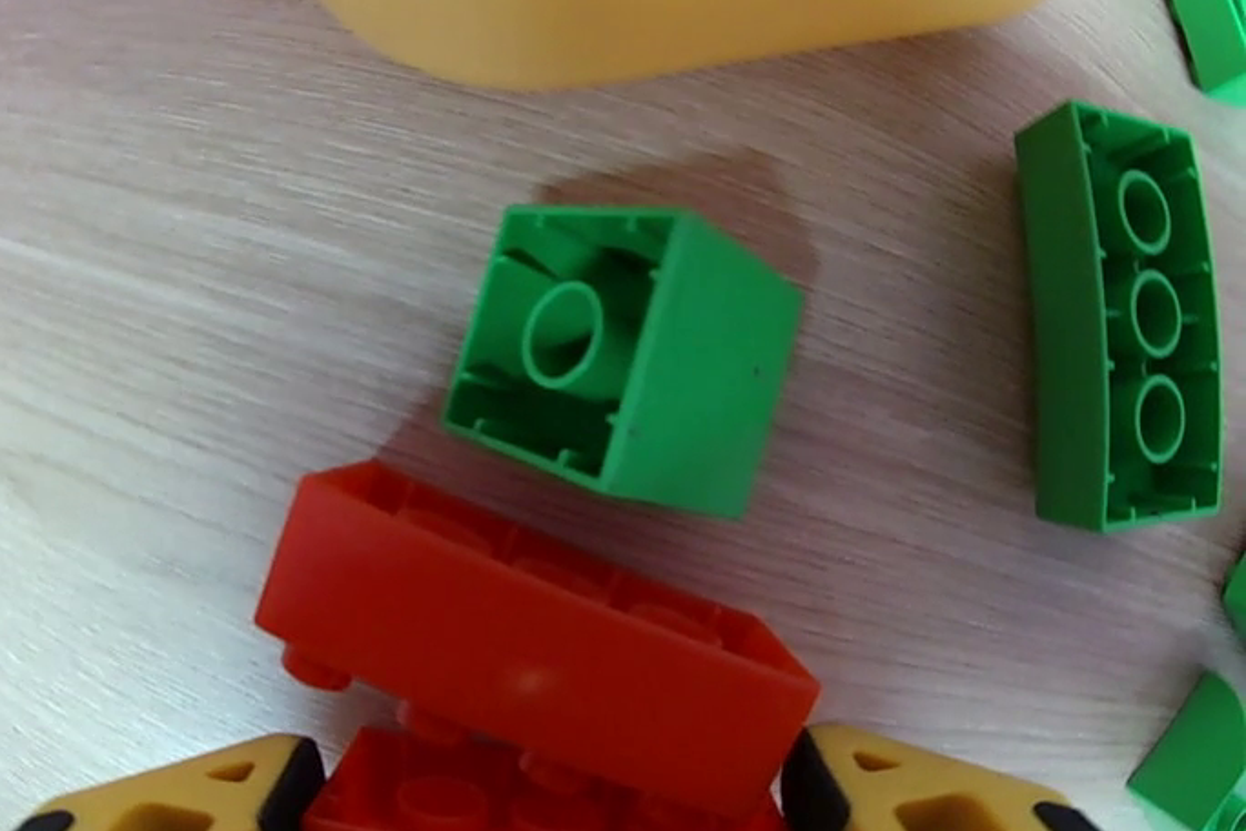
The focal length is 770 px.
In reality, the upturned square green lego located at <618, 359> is 41 mm wide.
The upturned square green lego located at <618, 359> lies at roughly 87 mm from the camera.
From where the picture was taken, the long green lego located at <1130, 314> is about 86 mm away.
